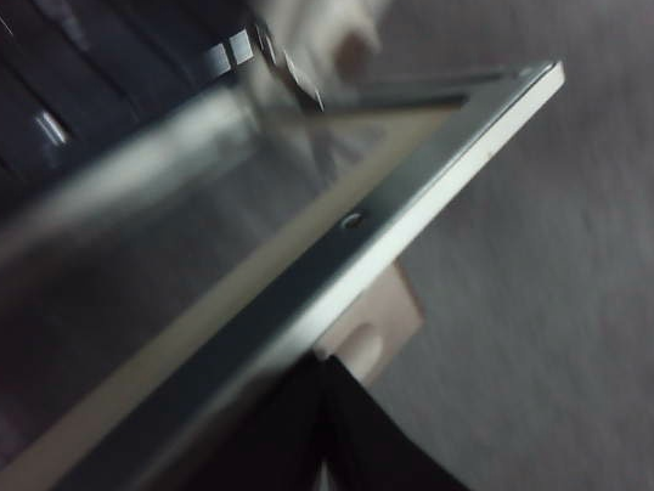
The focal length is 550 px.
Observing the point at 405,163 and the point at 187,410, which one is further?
the point at 405,163

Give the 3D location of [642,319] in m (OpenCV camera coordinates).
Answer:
(0.200, 0.047, 0.354)

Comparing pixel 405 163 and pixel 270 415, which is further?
pixel 405 163

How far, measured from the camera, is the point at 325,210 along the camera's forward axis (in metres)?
0.145

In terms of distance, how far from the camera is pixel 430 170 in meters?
0.134

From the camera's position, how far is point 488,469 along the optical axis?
29.0 cm

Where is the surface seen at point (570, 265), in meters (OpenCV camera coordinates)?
(0.155, 0.013, 0.355)

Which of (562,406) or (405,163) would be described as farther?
(562,406)

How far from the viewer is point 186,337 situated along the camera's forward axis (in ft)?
0.397

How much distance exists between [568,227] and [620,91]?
14.4 centimetres

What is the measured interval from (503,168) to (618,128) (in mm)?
114

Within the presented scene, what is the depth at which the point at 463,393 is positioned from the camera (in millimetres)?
302

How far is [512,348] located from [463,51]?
0.216 metres

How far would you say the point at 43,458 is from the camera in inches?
4.26

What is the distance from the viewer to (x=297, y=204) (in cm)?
31.3

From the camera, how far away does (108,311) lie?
0.261 meters

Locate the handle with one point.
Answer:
(371,325)
